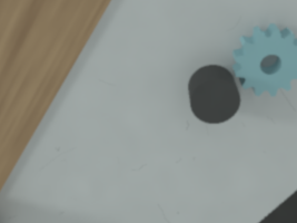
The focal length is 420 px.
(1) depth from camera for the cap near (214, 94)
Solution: 20.3 cm.
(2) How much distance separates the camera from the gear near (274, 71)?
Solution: 20.8 cm.
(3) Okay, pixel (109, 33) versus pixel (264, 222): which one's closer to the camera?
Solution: Pixel (109, 33).
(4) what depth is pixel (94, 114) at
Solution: 23.1 cm.
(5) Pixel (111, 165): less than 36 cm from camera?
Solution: Yes.
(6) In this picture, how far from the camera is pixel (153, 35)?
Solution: 20.8 cm.
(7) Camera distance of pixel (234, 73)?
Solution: 21.7 cm.
